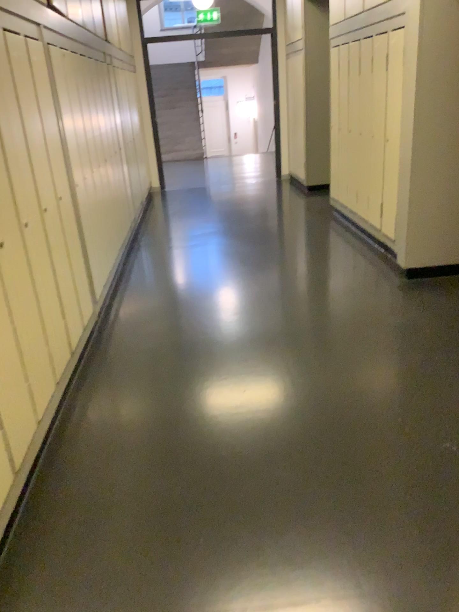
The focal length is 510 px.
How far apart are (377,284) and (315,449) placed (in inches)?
79.1

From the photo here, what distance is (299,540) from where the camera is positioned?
69.4 inches

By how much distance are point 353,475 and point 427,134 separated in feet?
8.26

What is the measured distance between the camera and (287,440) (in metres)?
2.27

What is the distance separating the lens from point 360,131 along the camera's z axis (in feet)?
15.6

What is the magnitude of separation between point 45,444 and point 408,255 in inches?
111

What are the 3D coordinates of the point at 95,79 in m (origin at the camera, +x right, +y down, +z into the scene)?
(-1.10, -1.82, 4.21)

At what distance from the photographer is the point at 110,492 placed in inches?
80.4

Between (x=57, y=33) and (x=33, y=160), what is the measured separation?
3.88 feet

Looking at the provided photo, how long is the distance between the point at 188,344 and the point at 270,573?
1.72 metres

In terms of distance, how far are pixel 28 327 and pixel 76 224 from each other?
3.78 ft

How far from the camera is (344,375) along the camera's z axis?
2.73 metres

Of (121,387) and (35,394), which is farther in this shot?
(121,387)

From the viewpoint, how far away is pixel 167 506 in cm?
196

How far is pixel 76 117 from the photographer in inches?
134

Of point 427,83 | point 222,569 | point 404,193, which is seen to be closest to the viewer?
point 222,569

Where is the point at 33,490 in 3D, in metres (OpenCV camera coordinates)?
(-0.80, 0.78, 2.09)

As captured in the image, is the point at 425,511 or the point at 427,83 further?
the point at 427,83

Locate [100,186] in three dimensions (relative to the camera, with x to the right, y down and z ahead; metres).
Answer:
(-1.01, -0.89, 4.03)

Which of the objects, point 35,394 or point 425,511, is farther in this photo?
point 35,394

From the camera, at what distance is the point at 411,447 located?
2156 mm

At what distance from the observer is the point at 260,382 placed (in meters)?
2.73

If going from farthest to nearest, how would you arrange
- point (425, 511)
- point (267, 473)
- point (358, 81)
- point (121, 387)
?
point (358, 81)
point (121, 387)
point (267, 473)
point (425, 511)
